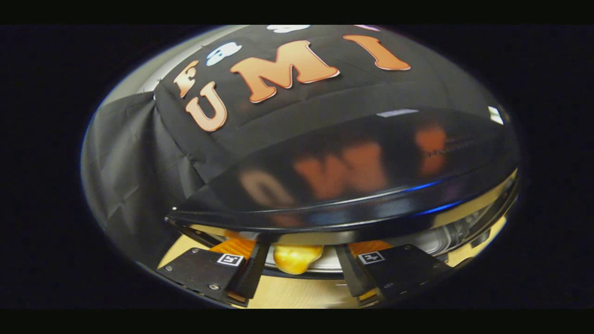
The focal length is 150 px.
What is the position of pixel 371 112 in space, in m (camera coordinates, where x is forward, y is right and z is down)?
(0.484, 0.265, -0.260)

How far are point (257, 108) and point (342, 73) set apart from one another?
38.5cm

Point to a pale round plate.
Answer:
(327,263)

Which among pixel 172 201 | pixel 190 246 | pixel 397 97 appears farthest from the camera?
pixel 172 201

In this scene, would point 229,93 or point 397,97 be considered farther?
point 229,93

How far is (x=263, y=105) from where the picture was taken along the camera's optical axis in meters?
0.564

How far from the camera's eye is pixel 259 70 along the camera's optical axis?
463 mm

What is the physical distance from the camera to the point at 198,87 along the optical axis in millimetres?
544

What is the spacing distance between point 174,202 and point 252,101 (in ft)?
2.859

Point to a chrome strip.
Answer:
[468,211]

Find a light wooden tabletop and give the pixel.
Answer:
(287, 292)

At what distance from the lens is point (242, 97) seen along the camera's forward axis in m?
0.556

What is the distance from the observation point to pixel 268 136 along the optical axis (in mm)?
653

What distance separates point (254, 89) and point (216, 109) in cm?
24.5

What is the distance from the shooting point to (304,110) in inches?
21.47

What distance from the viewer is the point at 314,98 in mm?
506

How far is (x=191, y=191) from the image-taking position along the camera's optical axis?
85.5 cm

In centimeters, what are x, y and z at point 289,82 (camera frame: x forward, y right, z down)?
(48.3, -4.4, -40.0)

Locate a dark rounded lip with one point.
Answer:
[301, 232]

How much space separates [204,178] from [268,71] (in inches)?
35.98

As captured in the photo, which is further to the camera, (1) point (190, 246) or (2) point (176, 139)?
(2) point (176, 139)
